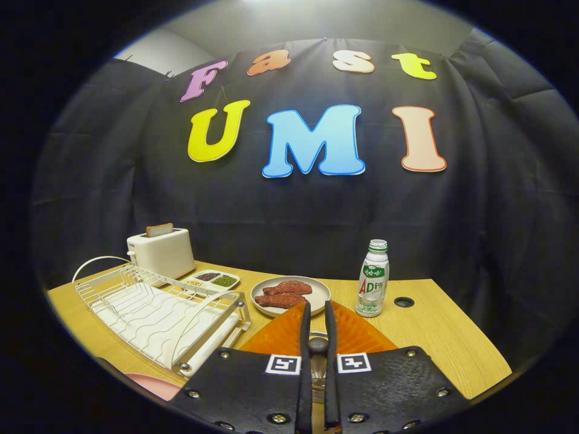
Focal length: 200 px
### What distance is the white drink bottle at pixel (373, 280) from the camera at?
Somewhere near 13.5 inches.

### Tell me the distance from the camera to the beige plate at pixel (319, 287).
The beige plate at pixel (319, 287) sits about 19.7 inches away.

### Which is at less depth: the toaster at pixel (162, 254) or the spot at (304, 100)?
The nearer one is the toaster at pixel (162, 254).

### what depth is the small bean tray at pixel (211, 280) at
21.3 inches from the camera.

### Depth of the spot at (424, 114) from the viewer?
Roughly 19.3 inches from the viewpoint.

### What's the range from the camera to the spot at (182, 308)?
About 14.1 inches.

